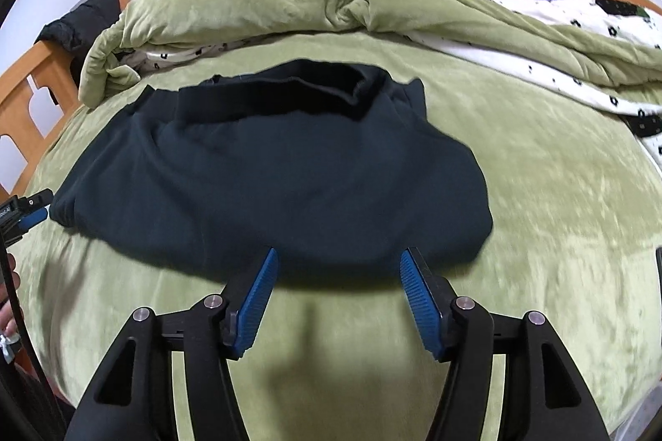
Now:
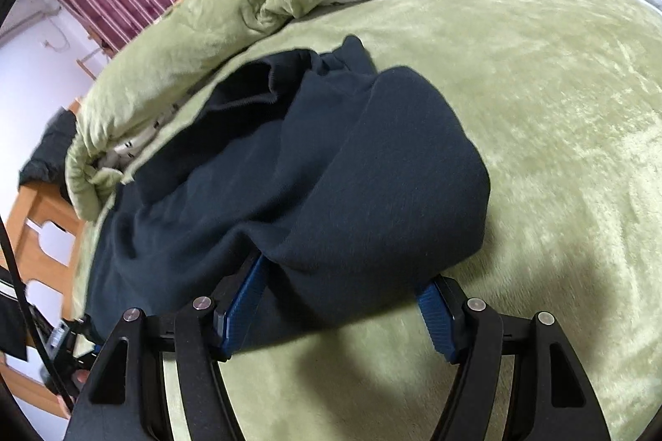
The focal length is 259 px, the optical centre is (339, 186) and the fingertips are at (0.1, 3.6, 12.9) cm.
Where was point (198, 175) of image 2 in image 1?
[254, 122]
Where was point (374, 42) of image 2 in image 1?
[429, 92]
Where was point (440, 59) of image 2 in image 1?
[473, 132]
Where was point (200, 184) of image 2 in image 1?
[255, 132]
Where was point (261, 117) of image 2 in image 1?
[330, 106]
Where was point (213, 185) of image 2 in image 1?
[276, 140]
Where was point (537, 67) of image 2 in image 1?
[534, 168]
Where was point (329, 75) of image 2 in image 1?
[397, 103]
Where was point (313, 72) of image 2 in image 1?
[387, 96]
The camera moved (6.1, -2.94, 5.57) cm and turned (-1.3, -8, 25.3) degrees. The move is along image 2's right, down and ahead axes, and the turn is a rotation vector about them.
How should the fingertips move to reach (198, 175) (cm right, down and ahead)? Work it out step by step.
In image 1: (254, 122)
Lens distortion: too large to triangulate
Depth by eye ≈ 22.8 cm
Right of the camera ≈ -13.9 cm
Down from the camera ≈ -1.1 cm
From the fingertips = (right, down, depth) − fingertips = (-13.9, -1.1, 22.8) − (0.1, 3.6, 12.9) = (-14.0, -4.7, 9.9) cm
If I closed now, would that point be between the fingertips? no
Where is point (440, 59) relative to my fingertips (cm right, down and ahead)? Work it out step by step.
In image 1: (473, 132)
Lens distortion: significant, but it mostly cancels in the depth
With the camera's turn undone = (473, 132) rotated by (1.3, 8, -25.3) degrees = (481, 56)
Parallax in x = 481 − 440 = 41 px
Pixels from centre = 481 − 339 = 142 px
Depth = (focal length × move right − pixels from centre × move ahead) / parallax = (259 × 6.1 − 142 × 5.57) / 41 = (1579.9 − 790.94) / 41 = 788.96 / 41 = 19.2 cm
Right of the camera ≈ 8.8 cm
Down from the camera ≈ -11.0 cm
From the fingertips = (right, down, depth) − fingertips = (8.8, -11.0, 19.2) − (0.1, 3.6, 12.9) = (8.7, -14.6, 6.3) cm
If I closed now, would that point be between the fingertips? no
